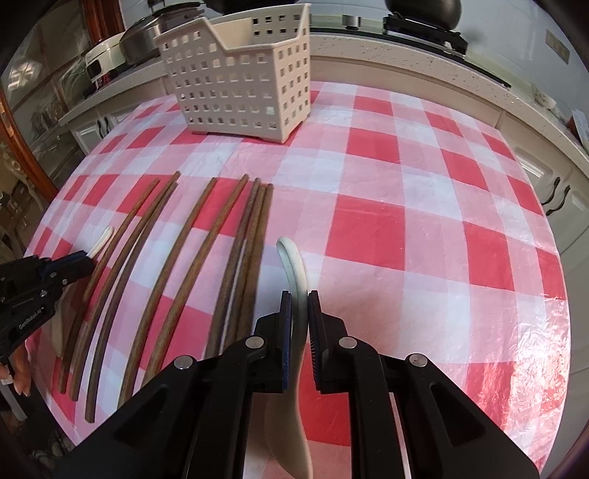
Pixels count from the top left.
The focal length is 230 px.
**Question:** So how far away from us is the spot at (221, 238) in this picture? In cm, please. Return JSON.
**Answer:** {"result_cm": 16.2}

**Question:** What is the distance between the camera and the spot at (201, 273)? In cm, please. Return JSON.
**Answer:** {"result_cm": 14.7}

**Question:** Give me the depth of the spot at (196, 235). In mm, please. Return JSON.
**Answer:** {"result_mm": 165}

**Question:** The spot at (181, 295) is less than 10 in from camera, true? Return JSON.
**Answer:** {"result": true}

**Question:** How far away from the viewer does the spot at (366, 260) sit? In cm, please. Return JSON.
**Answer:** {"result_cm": 14.6}

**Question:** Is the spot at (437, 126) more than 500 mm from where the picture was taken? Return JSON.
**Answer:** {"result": false}

